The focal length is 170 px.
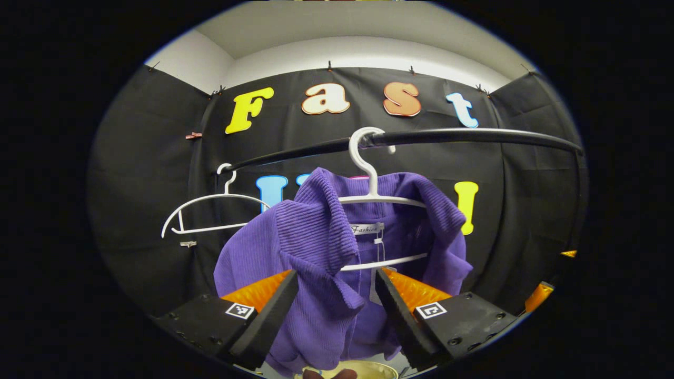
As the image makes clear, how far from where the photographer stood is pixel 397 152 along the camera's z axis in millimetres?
693

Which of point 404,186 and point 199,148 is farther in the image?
point 199,148

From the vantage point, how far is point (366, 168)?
0.611 feet

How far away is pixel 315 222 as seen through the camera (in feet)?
0.530

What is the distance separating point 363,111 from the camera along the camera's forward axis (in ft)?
2.332

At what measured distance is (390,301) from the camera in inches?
3.65

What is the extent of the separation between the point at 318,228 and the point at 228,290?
0.161 metres

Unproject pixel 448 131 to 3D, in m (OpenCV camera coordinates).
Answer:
(0.121, -0.075, 0.141)

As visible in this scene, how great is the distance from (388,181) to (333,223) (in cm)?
10.7

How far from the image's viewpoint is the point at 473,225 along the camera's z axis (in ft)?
2.024

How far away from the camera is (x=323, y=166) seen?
726mm

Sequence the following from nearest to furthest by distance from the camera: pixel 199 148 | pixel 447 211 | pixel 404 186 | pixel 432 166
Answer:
pixel 447 211, pixel 404 186, pixel 432 166, pixel 199 148

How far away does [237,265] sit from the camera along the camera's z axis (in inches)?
6.03

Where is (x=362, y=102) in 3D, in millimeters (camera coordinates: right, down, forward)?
(126, -502, 711)

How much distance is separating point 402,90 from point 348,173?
59.6 centimetres

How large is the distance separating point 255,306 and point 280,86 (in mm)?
1061

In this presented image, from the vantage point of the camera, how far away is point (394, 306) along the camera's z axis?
0.274 feet

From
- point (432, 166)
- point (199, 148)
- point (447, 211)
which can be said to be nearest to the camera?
point (447, 211)

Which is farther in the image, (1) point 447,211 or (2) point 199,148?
(2) point 199,148

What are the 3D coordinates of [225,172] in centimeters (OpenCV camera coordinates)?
(-29.8, -6.3, 37.6)

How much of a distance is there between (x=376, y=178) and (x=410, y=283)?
0.430ft

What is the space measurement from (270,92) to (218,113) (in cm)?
38.4

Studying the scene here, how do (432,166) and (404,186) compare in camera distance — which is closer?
(404,186)
